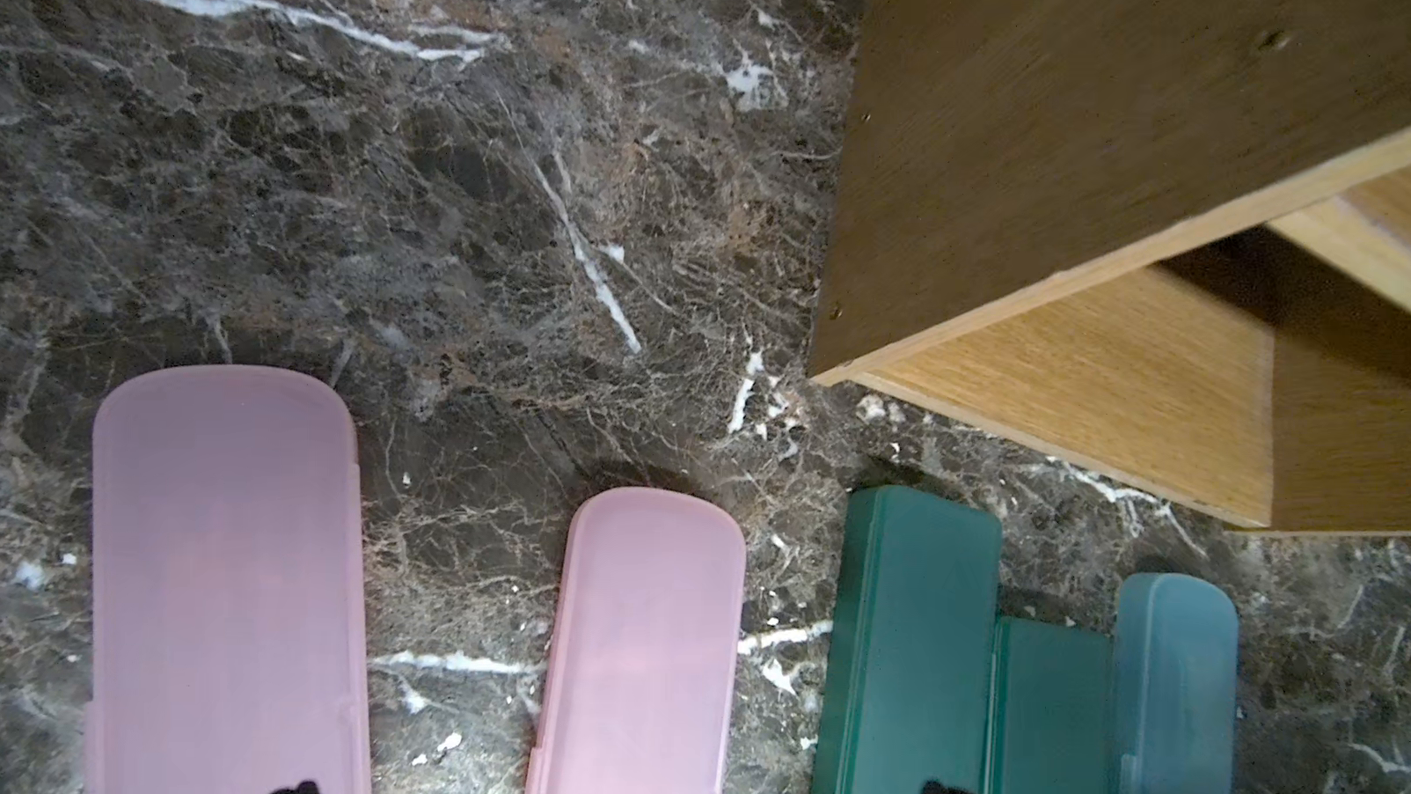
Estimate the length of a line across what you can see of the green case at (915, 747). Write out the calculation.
Actual size ≈ 7.3 cm
Edges: (820, 735), (983, 756)
Apparent size = √((983 - 820)² + (756 - 735)²) = 164 px
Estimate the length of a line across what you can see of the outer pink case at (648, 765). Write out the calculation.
Actual size ≈ 7.5 cm
Edges: (532, 752), (721, 774)
Apparent size = √((721 - 532)² + (774 - 752)²) = 190 px
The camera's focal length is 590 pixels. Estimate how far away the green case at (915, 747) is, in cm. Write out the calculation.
Distance from the camera = focal length × actual size / apparent size = 590 × 7.3 / 164 = 26.3 cm
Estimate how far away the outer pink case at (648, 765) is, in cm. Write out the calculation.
Distance from the camera = focal length × actual size / apparent size = 590 × 7.5 / 190 = 23.3 cm
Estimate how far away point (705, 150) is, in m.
0.278
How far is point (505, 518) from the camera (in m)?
0.235
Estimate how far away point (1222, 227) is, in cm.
13.8
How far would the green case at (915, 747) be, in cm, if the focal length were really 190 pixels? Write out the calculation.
Distance from the camera = focal length × actual size / apparent size = 190 × 7.3 / 164 = 8.5 cm
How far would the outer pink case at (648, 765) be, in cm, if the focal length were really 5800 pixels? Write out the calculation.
Distance from the camera = focal length × actual size / apparent size = 5800 × 7.5 / 190 = 228.9 cm
